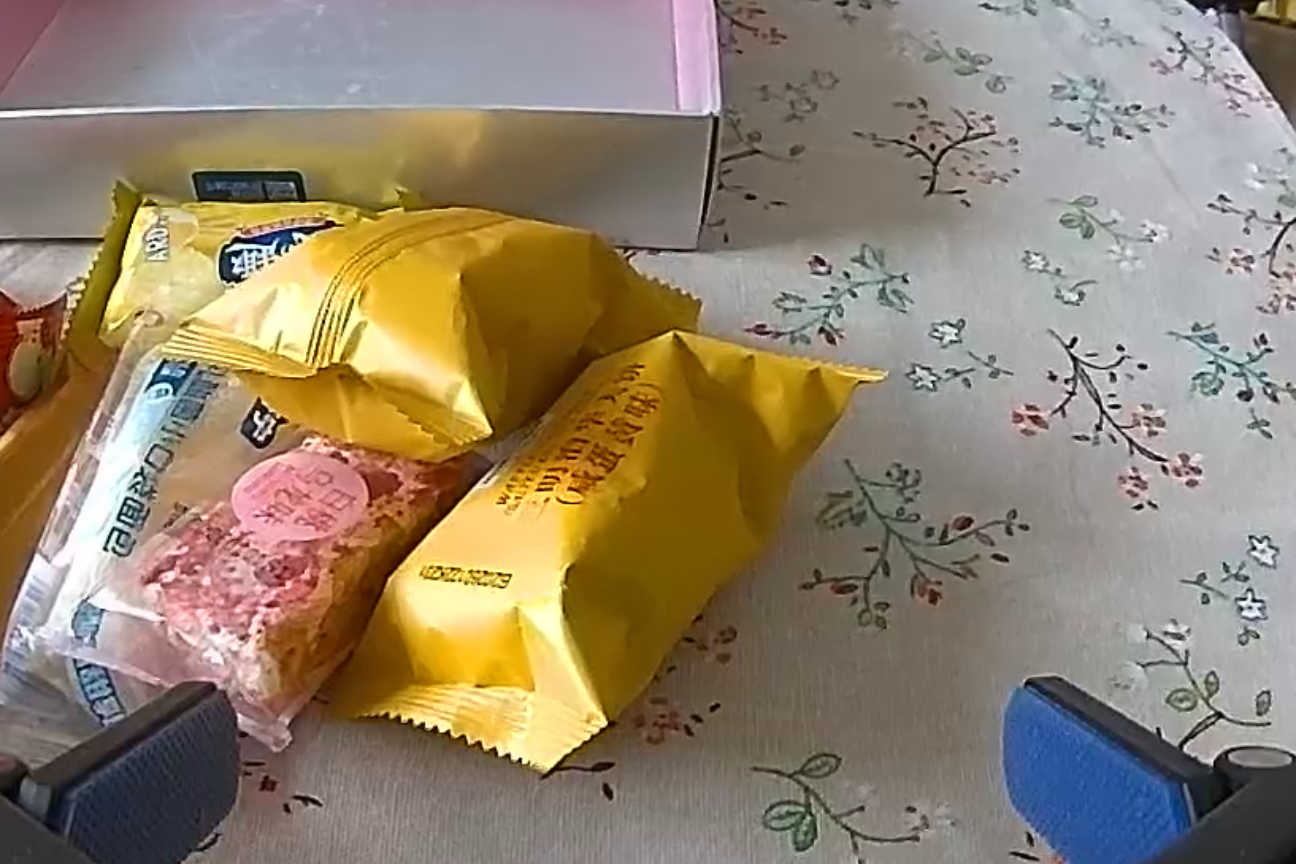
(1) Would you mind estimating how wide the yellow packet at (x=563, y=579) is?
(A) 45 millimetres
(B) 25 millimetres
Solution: (A) 45 millimetres
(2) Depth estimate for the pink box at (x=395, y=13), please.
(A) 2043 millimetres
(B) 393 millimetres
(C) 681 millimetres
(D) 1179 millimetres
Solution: (B) 393 millimetres
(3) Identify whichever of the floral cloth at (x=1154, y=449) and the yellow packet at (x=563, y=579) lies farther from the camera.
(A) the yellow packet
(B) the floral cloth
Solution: (B) the floral cloth
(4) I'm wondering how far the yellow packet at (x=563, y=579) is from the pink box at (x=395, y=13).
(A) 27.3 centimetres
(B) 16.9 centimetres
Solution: (A) 27.3 centimetres
